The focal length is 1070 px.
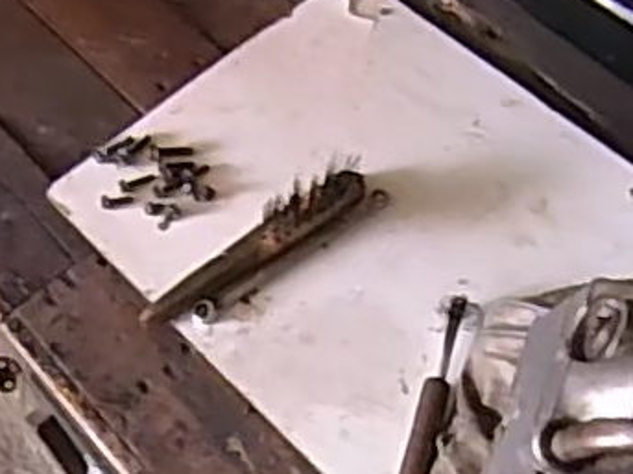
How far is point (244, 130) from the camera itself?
89.9 centimetres

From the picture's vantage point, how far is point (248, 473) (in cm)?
75.9

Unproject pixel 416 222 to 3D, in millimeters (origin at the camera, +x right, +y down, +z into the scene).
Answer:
(78, -12, 846)

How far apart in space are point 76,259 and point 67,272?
0.041 feet

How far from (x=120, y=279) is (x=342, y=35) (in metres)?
0.30

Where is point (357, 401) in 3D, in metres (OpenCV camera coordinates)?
(0.029, 0.118, 0.775)

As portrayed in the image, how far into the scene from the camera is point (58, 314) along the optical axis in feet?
2.69

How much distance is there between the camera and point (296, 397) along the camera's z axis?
2.556 ft

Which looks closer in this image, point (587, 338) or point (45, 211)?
point (587, 338)

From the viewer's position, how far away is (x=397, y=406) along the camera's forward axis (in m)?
0.77

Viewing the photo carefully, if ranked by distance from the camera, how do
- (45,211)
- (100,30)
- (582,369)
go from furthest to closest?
(100,30) → (45,211) → (582,369)

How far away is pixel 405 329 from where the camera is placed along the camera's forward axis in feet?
2.62

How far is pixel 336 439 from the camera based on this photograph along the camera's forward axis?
0.76 meters

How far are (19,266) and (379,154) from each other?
1.001 feet

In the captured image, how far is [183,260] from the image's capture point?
0.84 meters

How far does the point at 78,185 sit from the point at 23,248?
0.223 feet

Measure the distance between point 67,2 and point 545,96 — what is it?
1.456ft

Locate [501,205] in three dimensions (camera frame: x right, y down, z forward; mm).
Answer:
(145, -25, 854)

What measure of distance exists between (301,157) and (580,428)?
482 millimetres

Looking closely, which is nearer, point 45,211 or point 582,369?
point 582,369

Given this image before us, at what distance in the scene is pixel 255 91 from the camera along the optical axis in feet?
3.03

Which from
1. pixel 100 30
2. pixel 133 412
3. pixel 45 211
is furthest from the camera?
pixel 100 30
